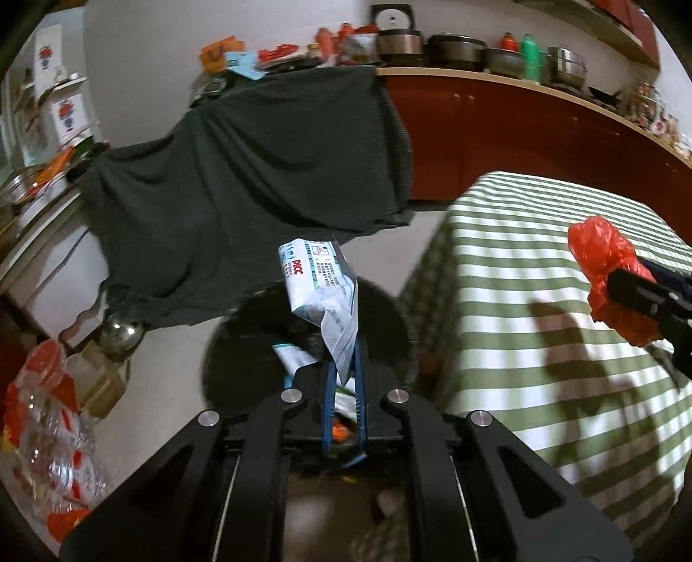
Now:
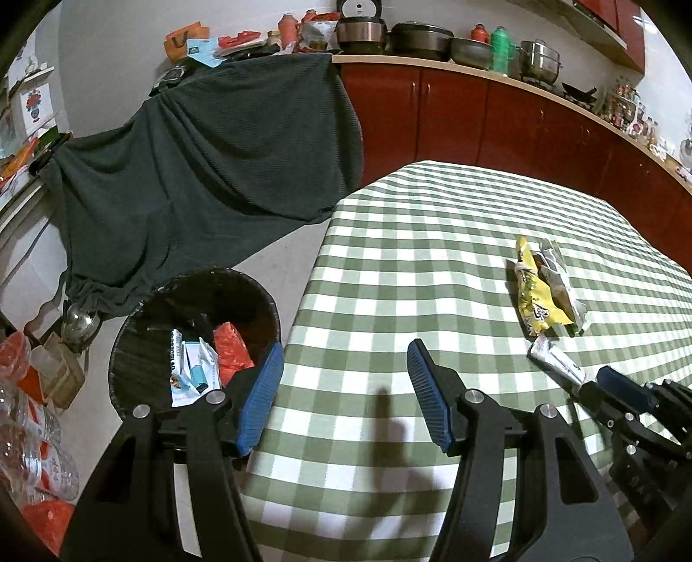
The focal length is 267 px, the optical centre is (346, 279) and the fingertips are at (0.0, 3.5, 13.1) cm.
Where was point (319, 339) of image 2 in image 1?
[489, 325]
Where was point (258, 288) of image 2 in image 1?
[380, 291]
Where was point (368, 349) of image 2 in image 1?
[528, 330]
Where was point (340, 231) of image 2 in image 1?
[466, 234]
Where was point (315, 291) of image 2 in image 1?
[470, 285]
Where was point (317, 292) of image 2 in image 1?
[473, 286]
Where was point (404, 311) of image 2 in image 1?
[543, 298]
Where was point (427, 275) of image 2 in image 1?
[548, 270]
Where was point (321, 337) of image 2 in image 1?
[490, 324]
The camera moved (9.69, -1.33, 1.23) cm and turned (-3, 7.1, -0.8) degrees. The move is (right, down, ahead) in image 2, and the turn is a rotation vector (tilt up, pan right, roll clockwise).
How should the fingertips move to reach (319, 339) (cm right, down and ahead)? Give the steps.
Same point in image 1: (489, 325)
Lens distortion: too large to triangulate
Depth ≈ 16.8 cm
Right of the camera = (x − centre x) × depth ÷ focal length = (319 − 346) × 16.8 ÷ 267 = -1.7 cm
Down from the camera = (y − centre y) × depth ÷ focal length = (339 − 279) × 16.8 ÷ 267 = 3.8 cm
From the fingertips = (right, down, depth) − fingertips = (-1.7, 3.8, 16.8) − (0.0, 3.5, 13.1) = (-1.7, 0.3, 3.7) cm
If I closed now, would that point be between the fingertips? no
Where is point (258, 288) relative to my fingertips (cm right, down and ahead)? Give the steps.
Same point in image 1: (380, 291)
Lens distortion: small
With the camera's turn undone = (380, 291) rotated by (3, -7.1, 0.8) degrees = (347, 277)
Parallax in x = 347 − 258 = 89 px
Pixels from centre = 347 − 346 = 1 px
Depth = (focal length × move right − pixels from centre × move ahead) ÷ parallax = (267 × 9.69 − 1 × 1.23) ÷ 89 = (2587.23 − 1.23) ÷ 89 = 2586 ÷ 89 = 29.1 cm
Right of the camera ≈ -9.9 cm
Down from the camera ≈ 1.1 cm
From the fingertips = (right, down, depth) − fingertips = (-9.9, 1.1, 29.1) − (0.0, 3.5, 13.1) = (-9.9, -2.4, 16.0) cm
If I closed now, would that point be between the fingertips? no
